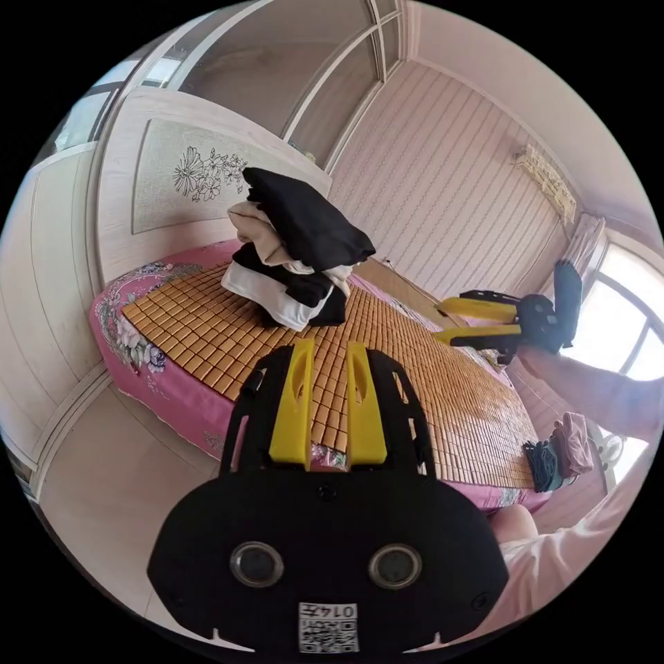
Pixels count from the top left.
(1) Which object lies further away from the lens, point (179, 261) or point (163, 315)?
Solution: point (179, 261)
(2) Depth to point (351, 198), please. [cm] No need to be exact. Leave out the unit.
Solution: 165
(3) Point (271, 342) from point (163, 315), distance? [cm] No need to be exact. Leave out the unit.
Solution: 27
